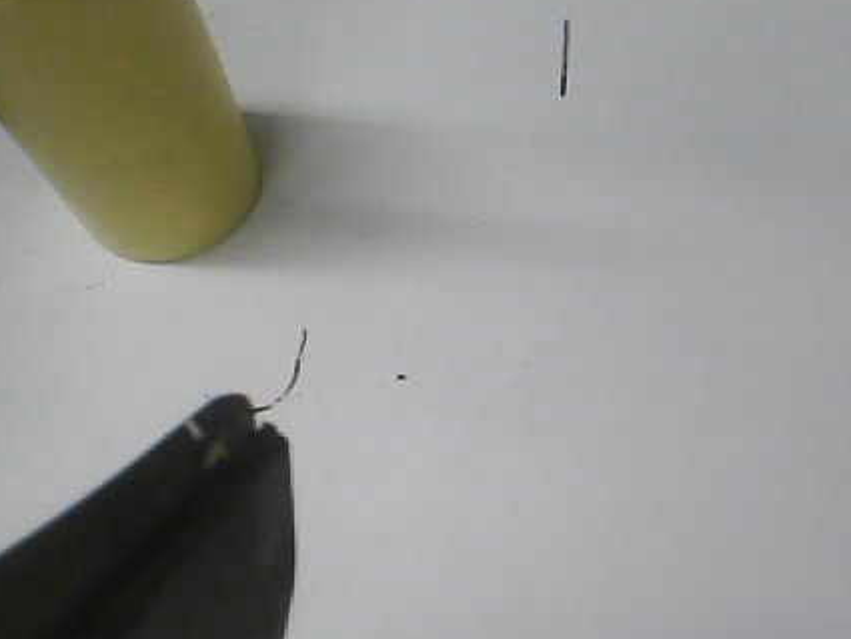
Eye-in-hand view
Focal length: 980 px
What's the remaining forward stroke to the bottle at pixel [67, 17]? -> Estimated 13.1 cm.
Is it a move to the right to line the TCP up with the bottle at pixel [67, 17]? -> No.
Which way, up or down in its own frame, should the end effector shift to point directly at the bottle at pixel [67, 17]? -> Go up.
